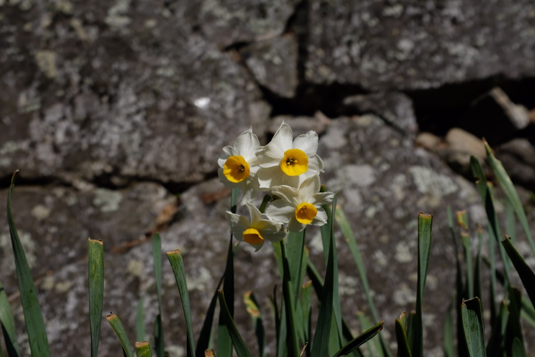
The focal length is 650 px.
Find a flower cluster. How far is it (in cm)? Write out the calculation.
Position in the image: (278, 178)
Edge pixels: (279, 240), (283, 121)
Apparent size = √((283 − 279)² + (240 − 121)²) = 119 px
Actual size ≈ 6.2 cm
Depth = focal length × actual size / apparent size = 650 × 6.2 / 119 = 33.9 cm
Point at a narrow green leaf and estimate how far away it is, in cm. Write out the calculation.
Position in the image: (490, 215)
Edge pixels: (475, 157), (507, 289)
Apparent size = √((507 − 475)² + (289 − 157)²) = 136 px
Actual size ≈ 8.6 cm
Depth = focal length × actual size / apparent size = 650 × 8.6 / 136 = 41.1 cm
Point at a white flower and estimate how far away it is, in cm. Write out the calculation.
Position in the image: (241, 165)
Edge pixels: (240, 203), (243, 132)
Apparent size = √((243 − 240)² + (203 − 132)²) = 71 px
Actual size ≈ 3.8 cm
Depth = focal length × actual size / apparent size = 650 × 3.8 / 71 = 34.8 cm
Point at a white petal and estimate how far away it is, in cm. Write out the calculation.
Position in the image: (282, 140)
Edge pixels: (277, 156), (287, 124)
Apparent size = √((287 − 277)² + (156 − 124)²) = 34 px
Actual size ≈ 1.7 cm
Depth = focal length × actual size / apparent size = 650 × 1.7 / 34 = 32.5 cm
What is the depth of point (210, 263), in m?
0.581
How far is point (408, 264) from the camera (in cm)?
58.4
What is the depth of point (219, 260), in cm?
58.4
